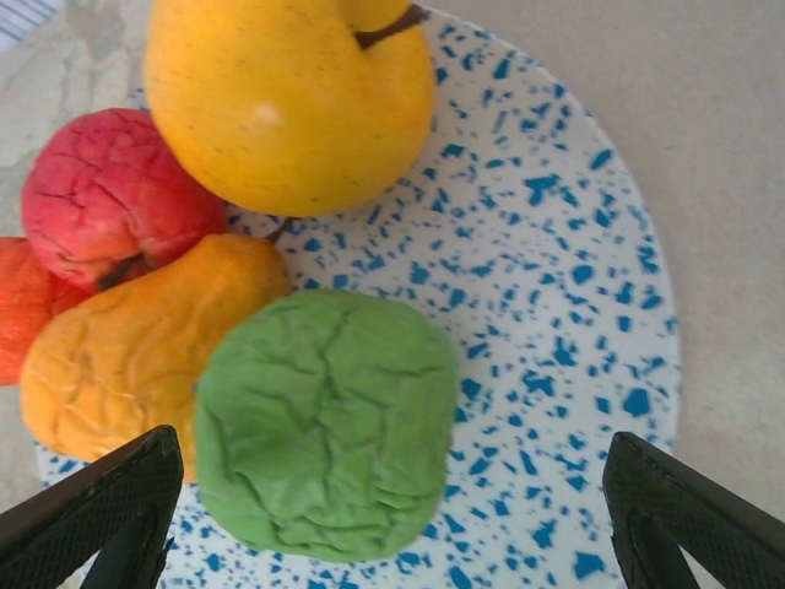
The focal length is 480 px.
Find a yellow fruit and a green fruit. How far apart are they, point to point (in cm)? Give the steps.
Yellow fruit: at (288, 98), depth ≈ 10.4 cm
Green fruit: at (325, 421), depth ≈ 9.8 cm
Offset in the image plane ≈ 6.9 cm
Depth offset = 10.4 − 9.8 = 0.6 cm
Straight-line distance = √(offset in the image plane² + depth offset²) = √(6.9² + 0.6²) = 6.9 cm
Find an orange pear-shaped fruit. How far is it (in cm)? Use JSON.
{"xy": [123, 356], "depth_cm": 12.7}
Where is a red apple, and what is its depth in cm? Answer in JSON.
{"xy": [104, 196], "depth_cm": 14.0}
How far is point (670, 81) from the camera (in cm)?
14.3
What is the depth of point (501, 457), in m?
0.147
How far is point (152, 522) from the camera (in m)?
0.085
